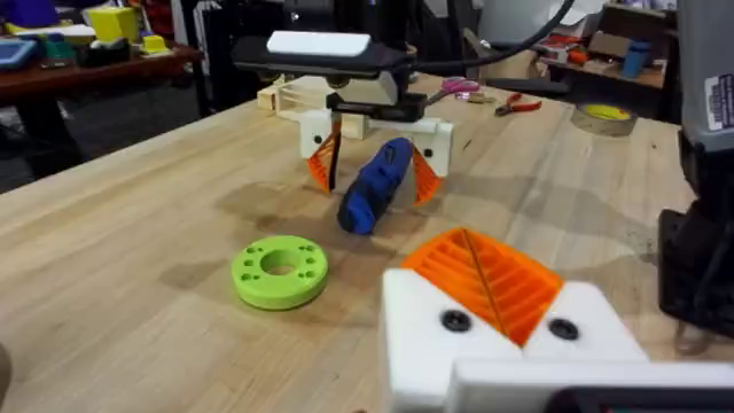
Q1. Need depth of the lime-green disc from the camera. In millimeters, please. Just the number.
A1. 413

Q2. Teleop here, how wide is the lime-green disc so I can set the jaws in millimeters? Just the number.
A2. 85

